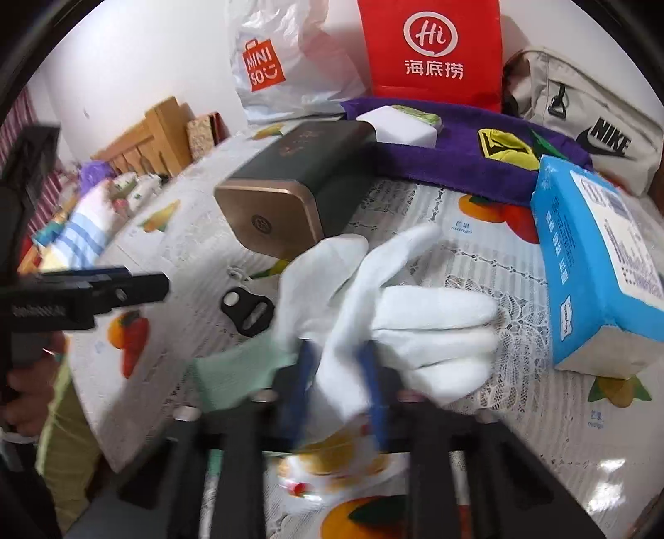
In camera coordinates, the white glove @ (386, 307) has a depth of 4.7 inches.
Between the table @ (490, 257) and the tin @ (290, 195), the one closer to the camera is the tin.
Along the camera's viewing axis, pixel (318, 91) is 13.7 inches out.
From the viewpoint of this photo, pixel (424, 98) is 13.0 inches away.
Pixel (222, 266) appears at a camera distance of 7.6 inches.
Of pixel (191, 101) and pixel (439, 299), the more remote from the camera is pixel (191, 101).
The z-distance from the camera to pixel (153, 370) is 5.5 inches.
